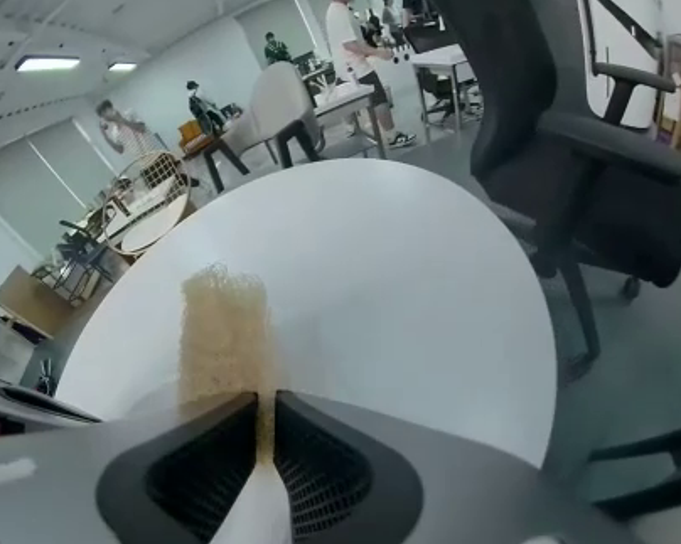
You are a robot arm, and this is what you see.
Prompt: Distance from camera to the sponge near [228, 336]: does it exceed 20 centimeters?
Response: no

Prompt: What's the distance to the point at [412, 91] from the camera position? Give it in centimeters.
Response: It's roughly 324 centimeters from the lens.

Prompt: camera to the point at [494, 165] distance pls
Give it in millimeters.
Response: 596 millimeters, roughly.

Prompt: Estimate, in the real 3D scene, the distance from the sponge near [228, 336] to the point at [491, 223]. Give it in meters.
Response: About 0.21 meters apart.

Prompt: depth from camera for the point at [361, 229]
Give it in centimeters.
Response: That's 25 centimeters.

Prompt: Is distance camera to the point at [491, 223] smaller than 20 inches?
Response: yes

